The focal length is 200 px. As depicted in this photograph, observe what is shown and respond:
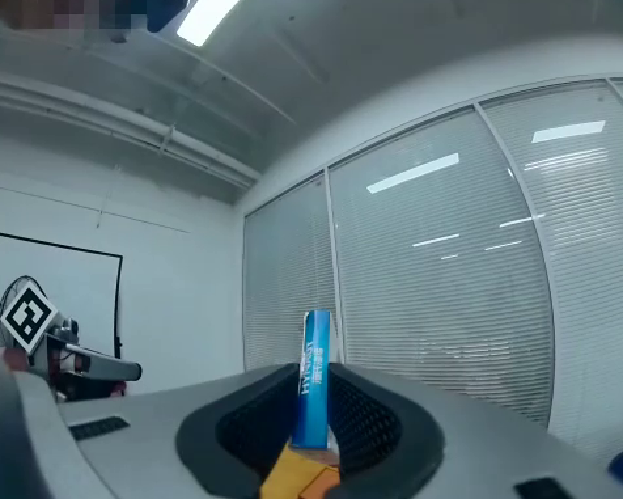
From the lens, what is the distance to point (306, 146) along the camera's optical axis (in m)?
1.756

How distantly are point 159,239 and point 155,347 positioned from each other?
988 mm

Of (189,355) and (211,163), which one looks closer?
(189,355)

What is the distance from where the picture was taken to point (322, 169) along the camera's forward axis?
1543 mm

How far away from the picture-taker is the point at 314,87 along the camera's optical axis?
75.22 inches

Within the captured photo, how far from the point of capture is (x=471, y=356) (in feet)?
2.240

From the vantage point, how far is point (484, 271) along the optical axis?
74.4 cm

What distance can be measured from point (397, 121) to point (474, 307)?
1280 mm

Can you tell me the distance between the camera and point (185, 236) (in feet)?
6.047

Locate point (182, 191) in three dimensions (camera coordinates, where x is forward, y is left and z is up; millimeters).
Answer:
(1935, 1398, 649)

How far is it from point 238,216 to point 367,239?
1.629 metres

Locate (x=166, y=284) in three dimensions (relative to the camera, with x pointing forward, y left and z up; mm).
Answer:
(1575, 1332, -298)

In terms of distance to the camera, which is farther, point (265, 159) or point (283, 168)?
point (265, 159)

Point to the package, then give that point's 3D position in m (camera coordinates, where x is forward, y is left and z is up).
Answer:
(313, 380), at (0.100, -0.001, -0.075)

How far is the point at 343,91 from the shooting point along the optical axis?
1622 millimetres

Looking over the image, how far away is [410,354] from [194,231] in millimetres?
2176

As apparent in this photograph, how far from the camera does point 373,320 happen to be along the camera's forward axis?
1.050m

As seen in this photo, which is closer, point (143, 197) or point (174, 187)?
point (143, 197)
